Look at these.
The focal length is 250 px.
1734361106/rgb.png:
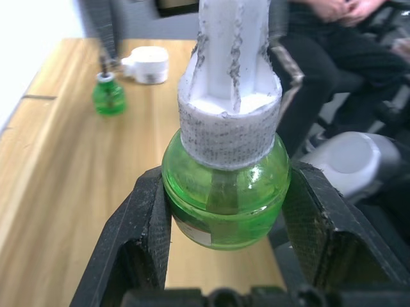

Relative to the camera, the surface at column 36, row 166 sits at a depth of 11 in.
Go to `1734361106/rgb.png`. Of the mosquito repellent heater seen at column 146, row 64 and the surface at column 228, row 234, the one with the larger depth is the mosquito repellent heater seen at column 146, row 64.
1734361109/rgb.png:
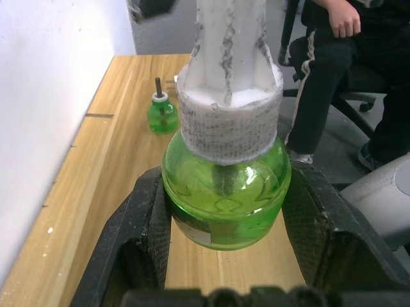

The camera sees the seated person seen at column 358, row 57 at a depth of 35 in.
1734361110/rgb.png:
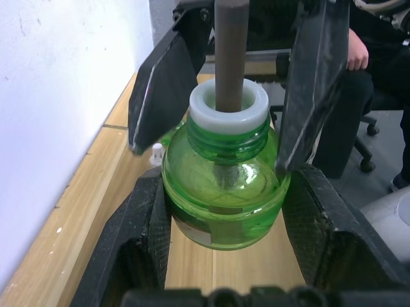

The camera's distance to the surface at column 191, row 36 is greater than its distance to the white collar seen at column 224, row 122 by 2 in.
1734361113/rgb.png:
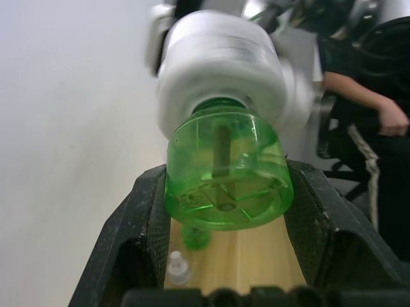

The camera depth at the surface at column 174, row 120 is 4 in.
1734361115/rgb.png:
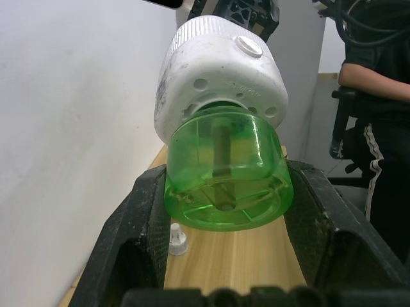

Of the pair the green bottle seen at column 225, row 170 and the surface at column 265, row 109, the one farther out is the surface at column 265, row 109.
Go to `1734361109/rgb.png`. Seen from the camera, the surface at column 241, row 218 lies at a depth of 3 in.
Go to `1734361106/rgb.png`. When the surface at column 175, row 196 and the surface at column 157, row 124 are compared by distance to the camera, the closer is the surface at column 175, row 196.
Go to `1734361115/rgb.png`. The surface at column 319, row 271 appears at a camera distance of 3 in.
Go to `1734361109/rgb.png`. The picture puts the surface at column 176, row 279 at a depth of 9 in.
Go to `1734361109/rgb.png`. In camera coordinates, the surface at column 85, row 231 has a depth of 10 in.
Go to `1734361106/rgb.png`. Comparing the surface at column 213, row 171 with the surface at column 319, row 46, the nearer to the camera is the surface at column 213, row 171.
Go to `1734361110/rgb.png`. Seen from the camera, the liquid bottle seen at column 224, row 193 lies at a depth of 3 in.
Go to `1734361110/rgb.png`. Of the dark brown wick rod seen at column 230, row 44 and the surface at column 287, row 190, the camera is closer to the dark brown wick rod seen at column 230, row 44.
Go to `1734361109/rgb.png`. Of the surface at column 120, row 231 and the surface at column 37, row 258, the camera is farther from the surface at column 37, row 258.
